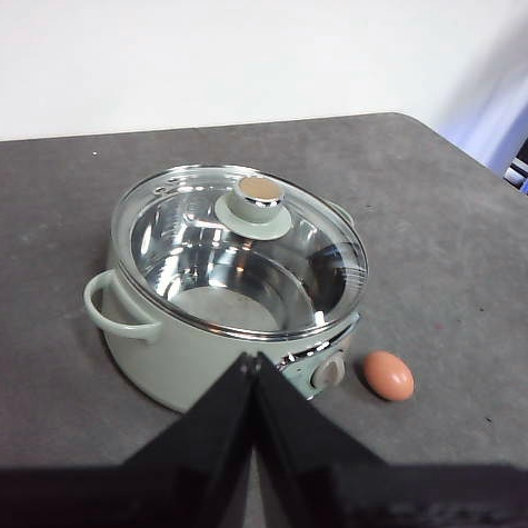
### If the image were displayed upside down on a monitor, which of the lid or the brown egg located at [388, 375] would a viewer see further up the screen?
the brown egg

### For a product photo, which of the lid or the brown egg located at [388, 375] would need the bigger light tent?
the lid

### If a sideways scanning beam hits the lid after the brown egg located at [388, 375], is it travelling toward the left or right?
left

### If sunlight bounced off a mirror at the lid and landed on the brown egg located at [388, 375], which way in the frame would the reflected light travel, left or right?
right

